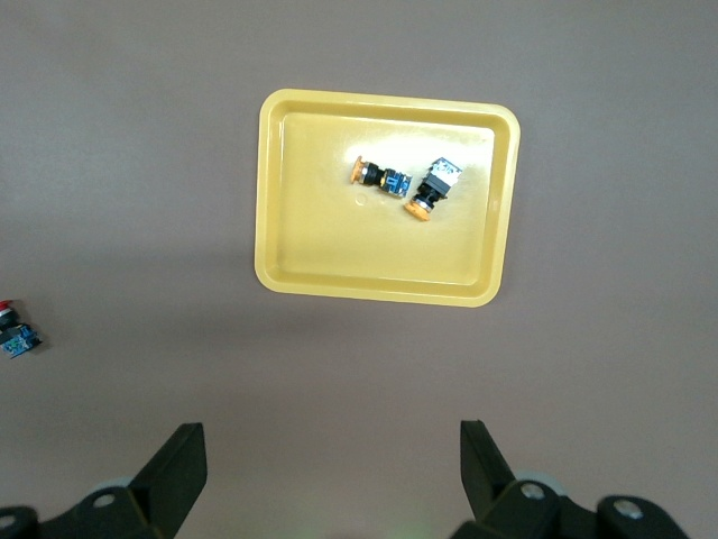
Find the true width of the yellow tray. In cm, please. Just the number.
33.2
Estimate how far from the lens the yellow tray is. In cm, please. Just the number.
60.9
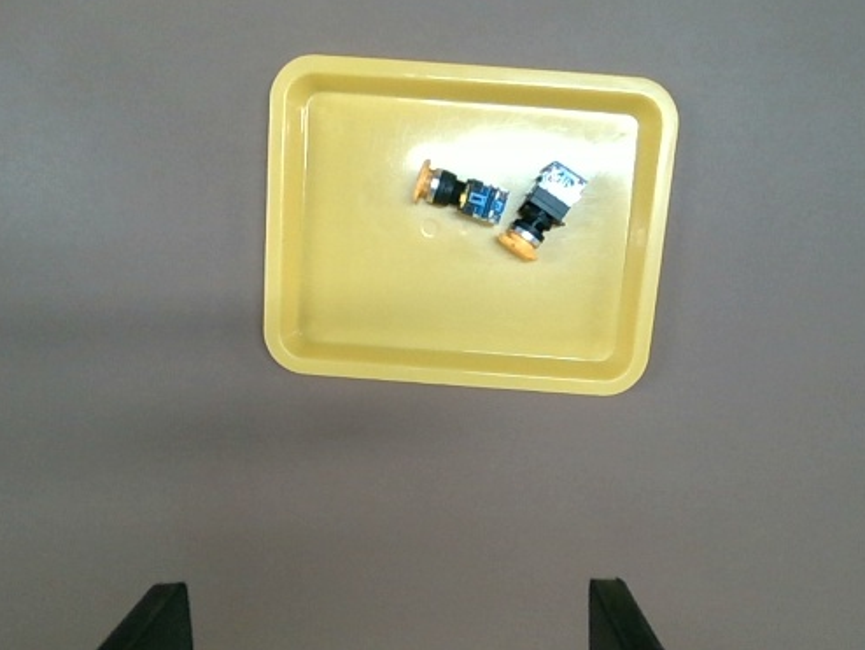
Estimate how far from the lens the yellow tray is. In cm, please. Just the number.
59.6
